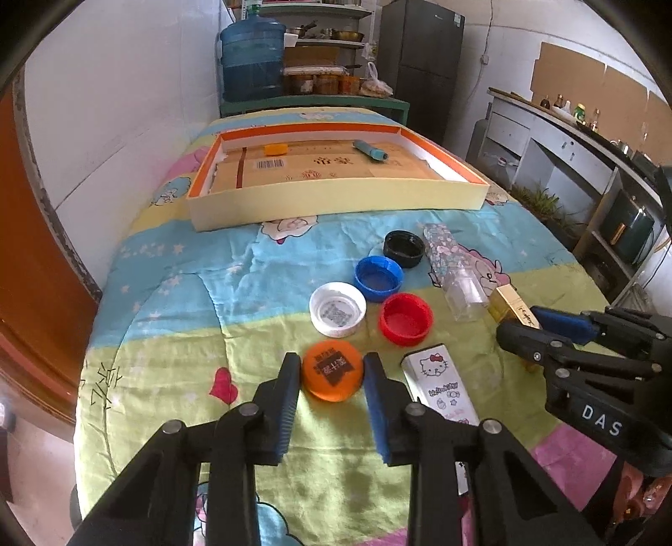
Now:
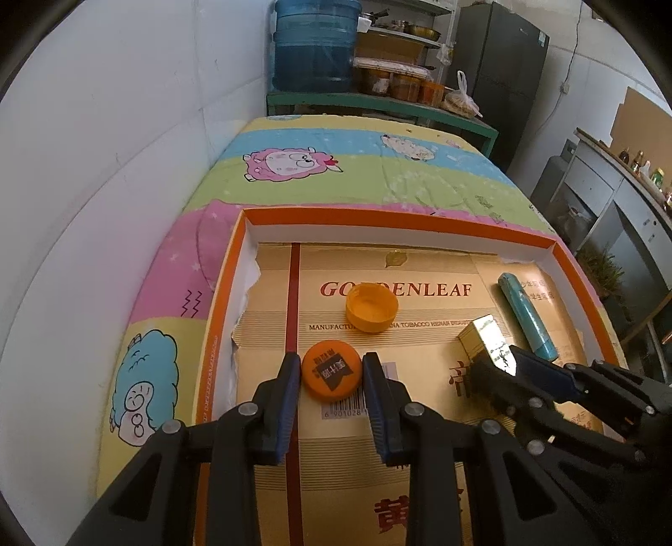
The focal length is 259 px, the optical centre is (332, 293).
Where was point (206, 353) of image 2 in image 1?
[209, 154]
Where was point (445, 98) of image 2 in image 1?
[361, 86]
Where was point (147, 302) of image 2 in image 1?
[171, 176]
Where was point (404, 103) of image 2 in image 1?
[326, 96]
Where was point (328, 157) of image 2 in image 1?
hidden
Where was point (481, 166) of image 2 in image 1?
[372, 118]
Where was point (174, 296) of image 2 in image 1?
[186, 170]
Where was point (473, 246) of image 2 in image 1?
[338, 136]
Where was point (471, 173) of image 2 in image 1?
[360, 121]
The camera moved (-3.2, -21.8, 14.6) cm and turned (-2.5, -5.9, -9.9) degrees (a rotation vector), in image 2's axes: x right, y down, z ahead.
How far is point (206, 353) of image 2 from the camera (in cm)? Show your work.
Match in image 1: (209, 154)
Lens distortion: too large to triangulate
Estimated depth ≈ 10.1 cm
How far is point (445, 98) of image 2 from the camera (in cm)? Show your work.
Match in image 1: (361, 86)
Lens distortion: too large to triangulate
Estimated depth ≈ 66.7 cm
